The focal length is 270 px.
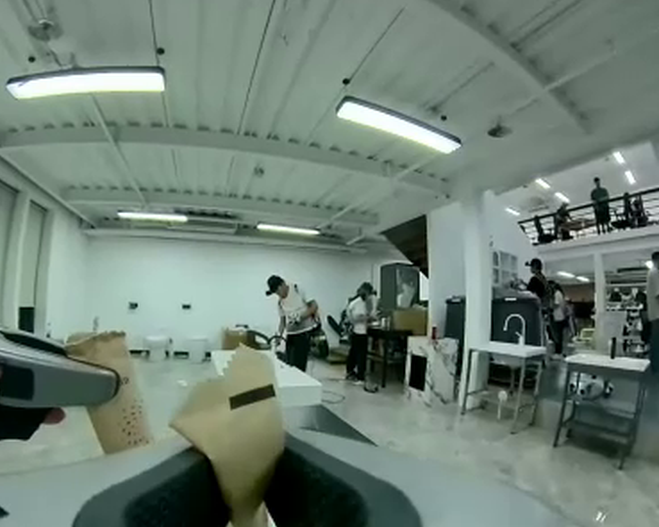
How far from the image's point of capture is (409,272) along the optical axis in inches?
220.97

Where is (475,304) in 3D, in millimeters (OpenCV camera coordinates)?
(1850, 472, 3360)

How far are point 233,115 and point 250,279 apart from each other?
340.4cm

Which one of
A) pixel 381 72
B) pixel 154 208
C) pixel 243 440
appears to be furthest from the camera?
pixel 154 208

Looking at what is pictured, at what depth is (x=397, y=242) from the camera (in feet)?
19.429

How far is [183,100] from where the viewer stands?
7.067 feet

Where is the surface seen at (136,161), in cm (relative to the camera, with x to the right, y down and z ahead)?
(-248.8, -147.0, 294.0)

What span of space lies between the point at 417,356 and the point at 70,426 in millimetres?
4037

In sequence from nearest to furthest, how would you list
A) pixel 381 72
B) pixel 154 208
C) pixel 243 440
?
pixel 243 440
pixel 381 72
pixel 154 208

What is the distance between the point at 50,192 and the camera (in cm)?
275.3

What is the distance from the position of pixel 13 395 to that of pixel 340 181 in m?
4.361

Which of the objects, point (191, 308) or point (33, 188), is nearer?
point (33, 188)

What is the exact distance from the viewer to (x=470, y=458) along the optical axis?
1957 mm

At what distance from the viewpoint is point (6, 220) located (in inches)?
81.51

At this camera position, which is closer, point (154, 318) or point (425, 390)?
point (425, 390)

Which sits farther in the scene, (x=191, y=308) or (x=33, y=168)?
(x=191, y=308)

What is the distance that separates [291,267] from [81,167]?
4253mm

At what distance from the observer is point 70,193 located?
3.168 metres

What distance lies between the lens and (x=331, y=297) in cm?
591.6

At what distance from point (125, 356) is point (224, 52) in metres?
2.421

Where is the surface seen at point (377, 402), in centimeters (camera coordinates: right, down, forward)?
(69.9, 178.7, 335.5)

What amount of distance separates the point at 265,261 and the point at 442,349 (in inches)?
142.31

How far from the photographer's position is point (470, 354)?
312.8 centimetres
